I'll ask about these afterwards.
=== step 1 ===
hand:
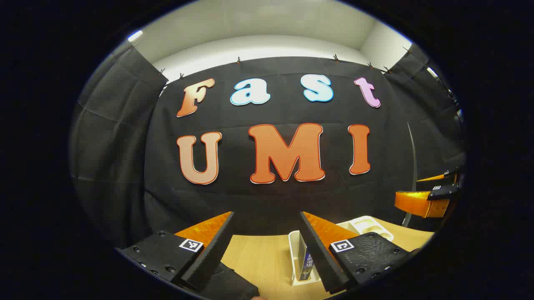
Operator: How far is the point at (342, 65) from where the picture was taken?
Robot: The depth is 61.4 centimeters.
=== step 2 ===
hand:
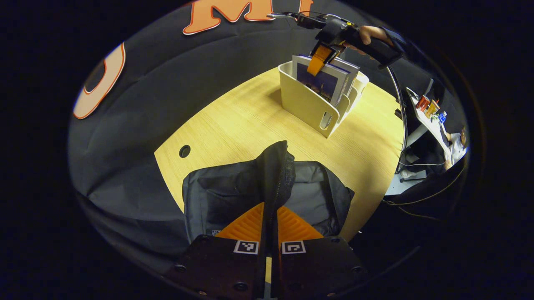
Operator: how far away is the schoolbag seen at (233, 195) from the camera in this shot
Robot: Around 30.0 centimeters.
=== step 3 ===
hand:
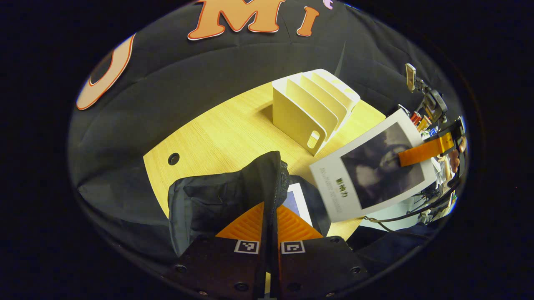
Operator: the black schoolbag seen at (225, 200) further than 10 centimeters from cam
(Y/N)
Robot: Y
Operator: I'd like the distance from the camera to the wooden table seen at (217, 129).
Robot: That's 48.7 centimeters.
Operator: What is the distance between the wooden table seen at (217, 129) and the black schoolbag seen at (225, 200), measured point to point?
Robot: Close to 31.6 centimeters.
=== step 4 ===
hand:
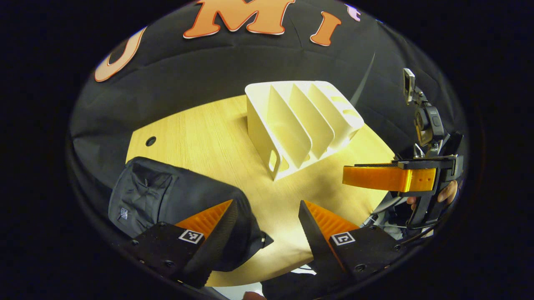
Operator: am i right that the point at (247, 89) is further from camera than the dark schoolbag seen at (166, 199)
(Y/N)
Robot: Y
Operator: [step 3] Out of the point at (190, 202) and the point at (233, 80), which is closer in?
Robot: The point at (190, 202) sits closer.
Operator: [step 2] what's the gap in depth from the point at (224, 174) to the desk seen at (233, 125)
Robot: About 14.4 centimeters.
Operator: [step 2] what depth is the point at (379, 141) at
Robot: About 36.8 centimeters.
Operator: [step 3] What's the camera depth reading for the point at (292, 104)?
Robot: Depth: 34.5 centimeters.
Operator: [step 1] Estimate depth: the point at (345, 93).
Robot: The depth is 60.3 centimeters.
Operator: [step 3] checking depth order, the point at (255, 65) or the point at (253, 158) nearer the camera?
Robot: The nearer one is the point at (253, 158).
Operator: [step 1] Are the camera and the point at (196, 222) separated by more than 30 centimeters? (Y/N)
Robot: Y
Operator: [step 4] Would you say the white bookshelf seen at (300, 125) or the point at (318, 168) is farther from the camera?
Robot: The point at (318, 168) is deeper.
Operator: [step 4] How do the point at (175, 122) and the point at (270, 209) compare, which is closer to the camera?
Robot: The point at (270, 209) is the nearer one.
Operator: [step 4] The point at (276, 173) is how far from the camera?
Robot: That's 32.2 centimeters.
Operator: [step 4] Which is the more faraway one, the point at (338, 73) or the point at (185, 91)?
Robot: My answer is the point at (338, 73).
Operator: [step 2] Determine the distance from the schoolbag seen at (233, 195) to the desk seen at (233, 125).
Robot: It's about 28.4 centimeters.
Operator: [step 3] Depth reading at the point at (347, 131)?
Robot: Depth: 48.7 centimeters.
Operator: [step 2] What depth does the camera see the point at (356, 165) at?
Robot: 34.3 centimeters.
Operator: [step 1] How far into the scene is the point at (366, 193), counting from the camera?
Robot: That's 55.4 centimeters.
